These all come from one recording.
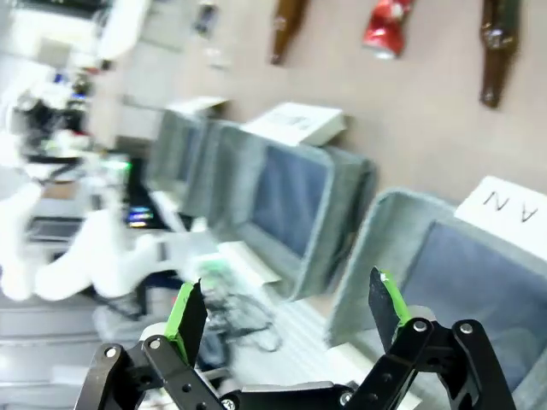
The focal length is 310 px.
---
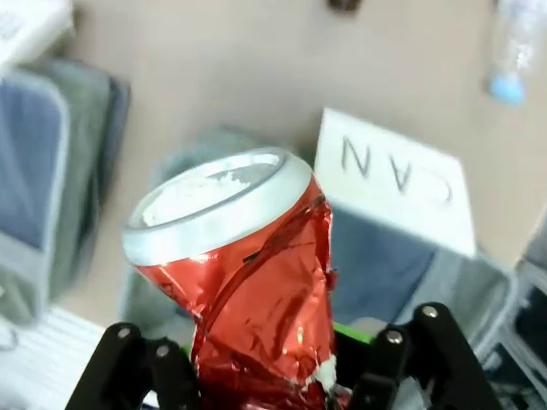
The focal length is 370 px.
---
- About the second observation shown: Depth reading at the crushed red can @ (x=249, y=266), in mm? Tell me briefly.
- 98 millimetres or so.
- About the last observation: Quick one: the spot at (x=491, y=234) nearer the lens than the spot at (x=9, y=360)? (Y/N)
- Y
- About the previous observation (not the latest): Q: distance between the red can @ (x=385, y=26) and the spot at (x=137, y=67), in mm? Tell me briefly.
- Estimated: 1773 millimetres.
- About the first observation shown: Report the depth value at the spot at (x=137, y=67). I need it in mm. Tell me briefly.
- Depth: 1673 millimetres.
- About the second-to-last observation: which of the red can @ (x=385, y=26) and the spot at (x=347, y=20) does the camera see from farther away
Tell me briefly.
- The more distant is the spot at (x=347, y=20).
